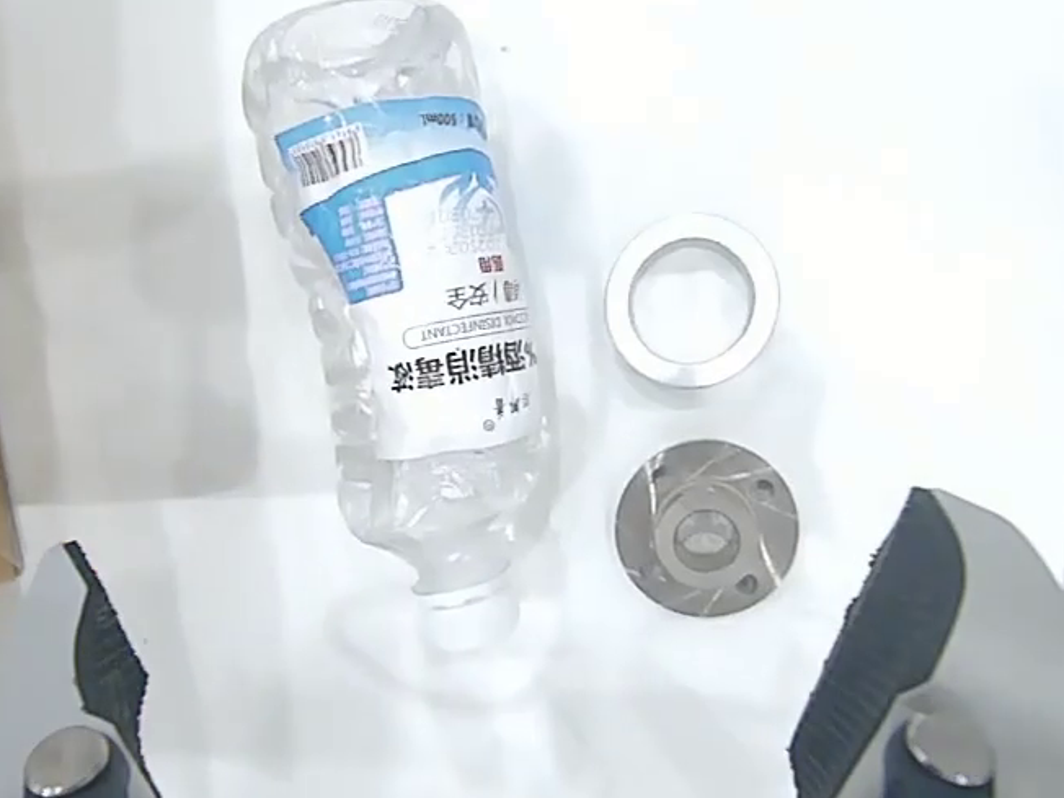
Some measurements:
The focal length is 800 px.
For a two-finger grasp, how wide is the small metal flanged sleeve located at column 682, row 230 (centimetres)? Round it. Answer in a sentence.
The small metal flanged sleeve located at column 682, row 230 is approximately 5 cm in width.

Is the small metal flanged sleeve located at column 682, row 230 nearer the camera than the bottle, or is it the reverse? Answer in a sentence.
Checking the small metal flanged sleeve located at column 682, row 230 against the bottle, the one with less depth is the bottle.

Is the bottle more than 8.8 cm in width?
No.

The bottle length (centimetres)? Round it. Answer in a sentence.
Along its longest axis, the bottle measures 21 cm.

